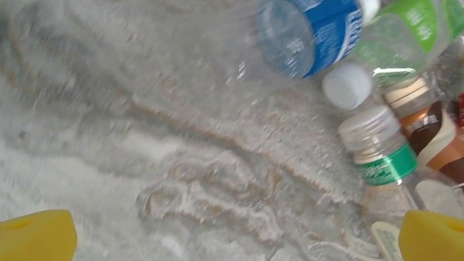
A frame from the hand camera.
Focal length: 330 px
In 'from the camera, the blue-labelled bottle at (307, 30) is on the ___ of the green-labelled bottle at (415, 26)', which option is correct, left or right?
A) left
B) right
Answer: A)
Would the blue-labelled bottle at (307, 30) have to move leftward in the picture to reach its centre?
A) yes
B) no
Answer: A)
